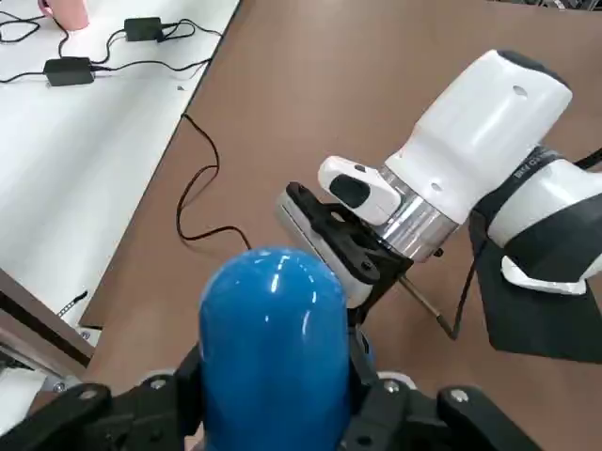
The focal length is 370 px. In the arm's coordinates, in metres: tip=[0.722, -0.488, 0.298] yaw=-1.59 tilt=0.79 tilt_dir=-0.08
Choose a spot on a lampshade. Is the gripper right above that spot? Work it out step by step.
Lampshade: at (273, 338)
Going straight down, the gripper lands at: (283, 348)
Error right in the image ~ -0.003 m
Error up in the image ~ -0.011 m (measured parallel to the ground, though from here the point appears above the landing spot)
Image right, in the arm's axes = (cos(yaw), sin(yaw)) = (cos(-1.59), sin(-1.59)) = (-0.019, -1.000)
Image up, in the arm's axes = (-sin(yaw), cos(yaw)) = (1.000, -0.019)
Move = error right * image right + error up * image up = -0.003 * (-0.019, -1.000) + (-0.011) * (1.000, -0.019) = (-0.011, 0.003) m
Target = tip + move = (0.722, -0.488) + (-0.011, 0.003) = (0.711, -0.485) m
Length of the move = sqrt((-0.011)**2 + 0.003**2) = 0.011 m
Lined up (within 0.02 m)? 0.011 < 0.02, so yes
